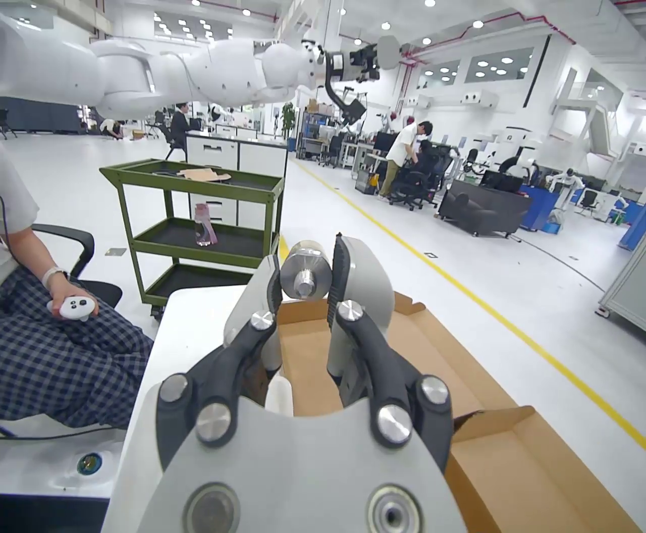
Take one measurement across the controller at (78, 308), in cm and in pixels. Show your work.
True size ~ 6.5 cm
Opposite edges: (61, 306), (93, 310)
Apparent size = sqrt((93 - 61)**2 + (310 - 306)**2) = 32 px
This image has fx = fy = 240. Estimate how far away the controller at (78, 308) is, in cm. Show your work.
Depth = focal length * true size / apparent size = 240 * 6.5 / 32 = 48.8 cm
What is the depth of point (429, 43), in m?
5.39
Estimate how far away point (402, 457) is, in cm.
5.2
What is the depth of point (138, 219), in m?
2.18
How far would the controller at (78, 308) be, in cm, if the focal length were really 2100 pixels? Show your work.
Depth = focal length * true size / apparent size = 2100 * 6.5 / 32 = 426.6 cm
